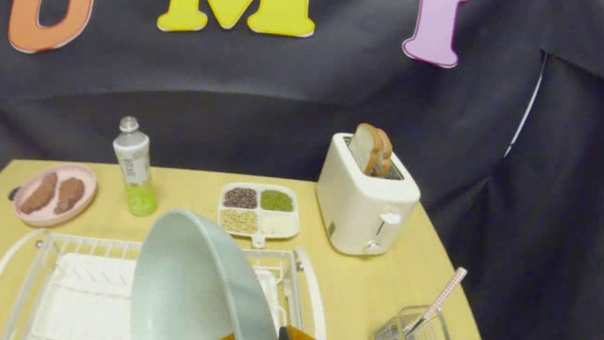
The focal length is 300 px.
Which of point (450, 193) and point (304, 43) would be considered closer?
point (304, 43)

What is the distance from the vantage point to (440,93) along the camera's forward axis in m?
0.72

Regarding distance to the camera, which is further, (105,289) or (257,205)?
(257,205)

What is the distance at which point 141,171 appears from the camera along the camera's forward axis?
47.1 centimetres

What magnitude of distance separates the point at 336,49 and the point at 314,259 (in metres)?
0.52

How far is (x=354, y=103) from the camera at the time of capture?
716mm

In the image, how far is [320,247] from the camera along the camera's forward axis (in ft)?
1.88

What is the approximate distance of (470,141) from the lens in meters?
0.82

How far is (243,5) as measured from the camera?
0.53m

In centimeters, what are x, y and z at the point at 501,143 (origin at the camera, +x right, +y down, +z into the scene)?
(67.5, -13.6, 83.2)

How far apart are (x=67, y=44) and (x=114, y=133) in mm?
316

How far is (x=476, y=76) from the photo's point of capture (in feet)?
2.26

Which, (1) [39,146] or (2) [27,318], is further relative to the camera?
(1) [39,146]

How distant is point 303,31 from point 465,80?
0.46 meters

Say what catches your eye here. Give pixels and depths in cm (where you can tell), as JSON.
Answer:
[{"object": "pink dish", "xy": [57, 193], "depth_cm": 49.6}, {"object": "spoon", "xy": [436, 304], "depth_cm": 32.1}, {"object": "rack", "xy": [75, 320], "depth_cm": 27.4}, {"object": "bottle", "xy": [133, 168], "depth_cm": 45.8}, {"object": "cream toaster", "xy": [365, 200], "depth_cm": 47.6}, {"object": "plate", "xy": [195, 292]}]

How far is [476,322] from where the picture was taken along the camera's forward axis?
747 mm

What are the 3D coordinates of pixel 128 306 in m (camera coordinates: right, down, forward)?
(-0.250, 0.219, 0.331)

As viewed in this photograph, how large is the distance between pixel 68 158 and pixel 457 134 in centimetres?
113.4
